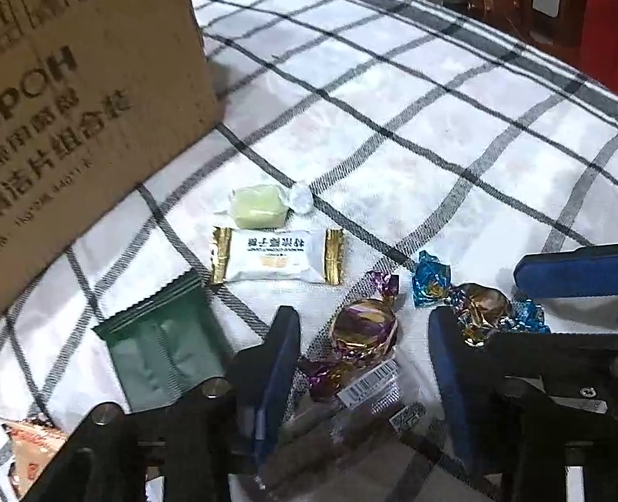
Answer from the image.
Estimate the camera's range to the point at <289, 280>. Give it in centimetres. 16.1 cm
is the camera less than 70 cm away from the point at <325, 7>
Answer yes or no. Yes
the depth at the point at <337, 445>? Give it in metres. 0.110 m
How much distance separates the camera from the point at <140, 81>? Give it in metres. 0.155 m
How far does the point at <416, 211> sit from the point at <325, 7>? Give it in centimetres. 22.8 cm
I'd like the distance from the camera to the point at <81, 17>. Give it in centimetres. 11.2 cm
